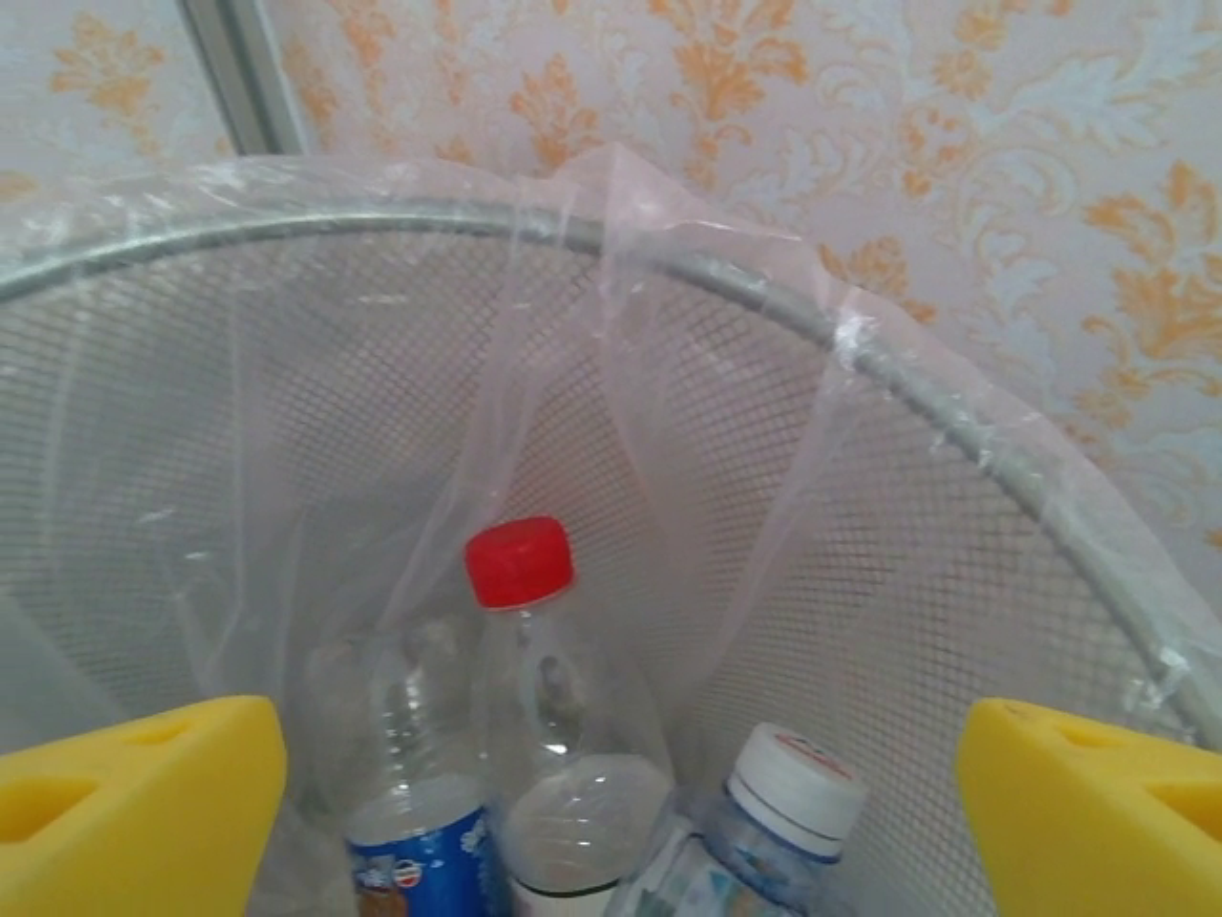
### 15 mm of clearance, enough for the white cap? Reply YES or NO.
NO

